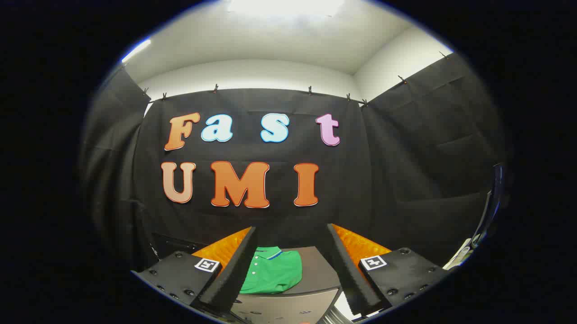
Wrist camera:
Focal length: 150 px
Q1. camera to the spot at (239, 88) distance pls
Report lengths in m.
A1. 1.032 meters

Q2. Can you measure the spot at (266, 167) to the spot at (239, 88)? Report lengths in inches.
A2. 33.1 inches

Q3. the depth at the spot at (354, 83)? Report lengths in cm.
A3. 193.6 centimeters

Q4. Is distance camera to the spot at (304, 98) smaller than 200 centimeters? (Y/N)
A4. Y

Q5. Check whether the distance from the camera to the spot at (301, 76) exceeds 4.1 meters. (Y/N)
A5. N

